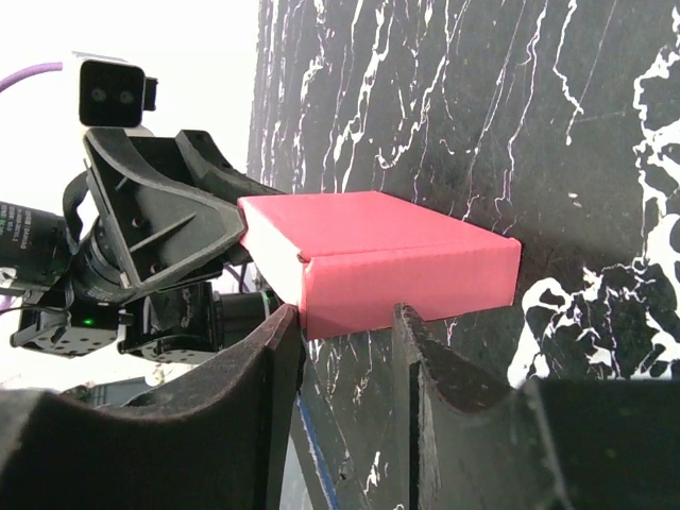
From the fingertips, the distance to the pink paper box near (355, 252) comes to 20 millimetres.
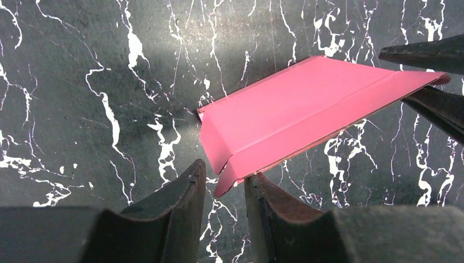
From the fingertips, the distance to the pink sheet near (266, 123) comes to 38 millimetres.
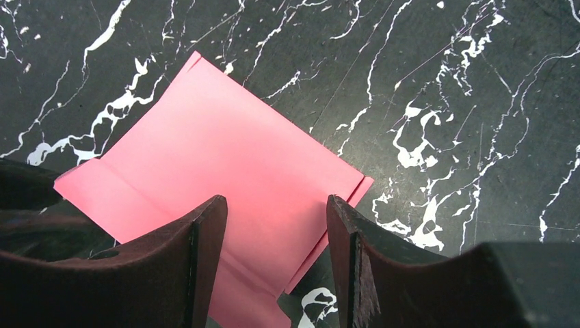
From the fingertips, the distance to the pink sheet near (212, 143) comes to 48 millimetres.
